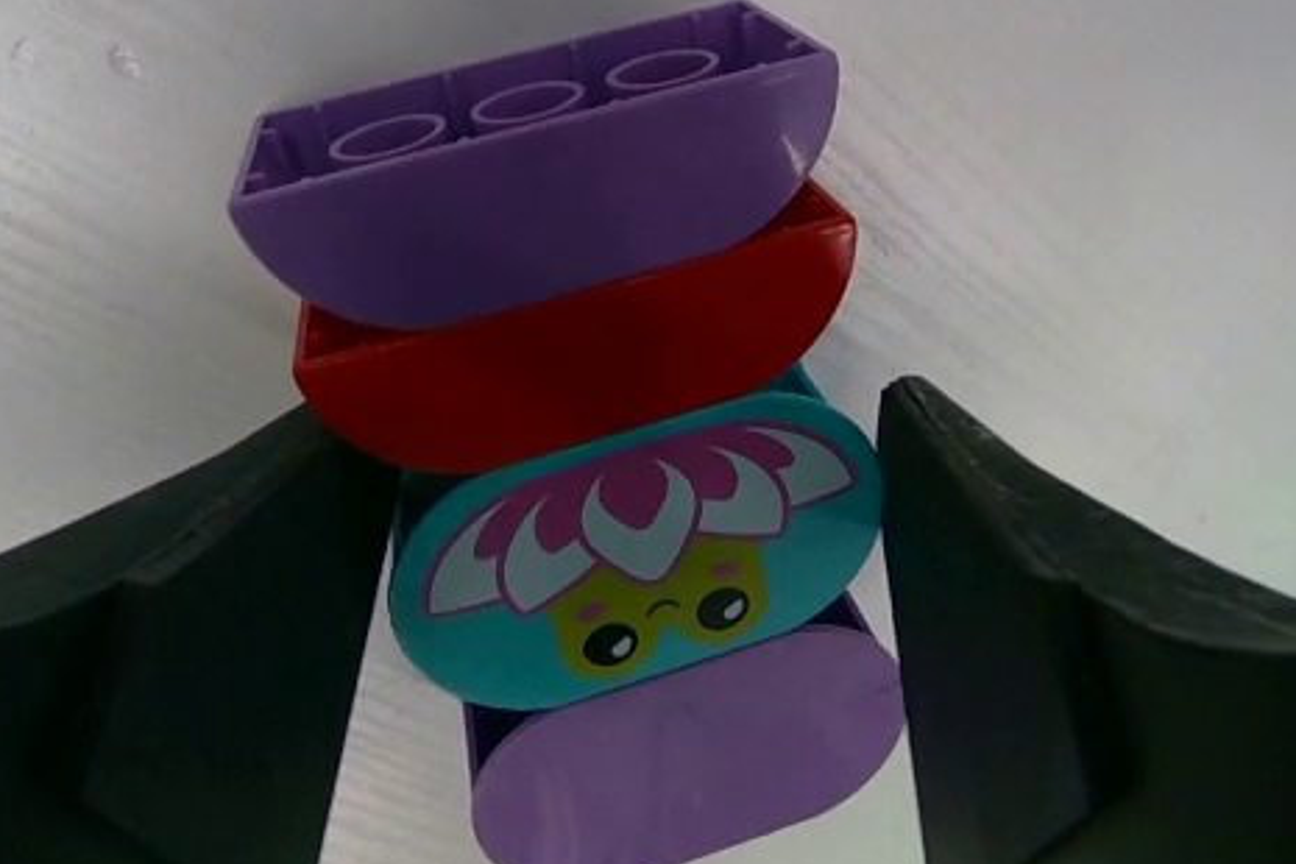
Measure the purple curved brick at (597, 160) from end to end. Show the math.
Physical size ≈ 5.9 cm
Endpoints: (249, 245), (834, 103)
Apparent size = √((834 - 249)² + (245 - 103)²) = 602 px
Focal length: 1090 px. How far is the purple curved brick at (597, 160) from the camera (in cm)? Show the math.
Depth = focal length × physical size / apparent size = 1090 × 5.9 / 602 = 10.7 cm
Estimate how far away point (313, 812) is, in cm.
11.5
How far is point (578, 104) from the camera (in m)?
0.11
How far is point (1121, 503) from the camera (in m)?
0.19
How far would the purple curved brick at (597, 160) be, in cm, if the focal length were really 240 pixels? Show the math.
Depth = focal length × physical size / apparent size = 240 × 5.9 / 602 = 2.4 cm
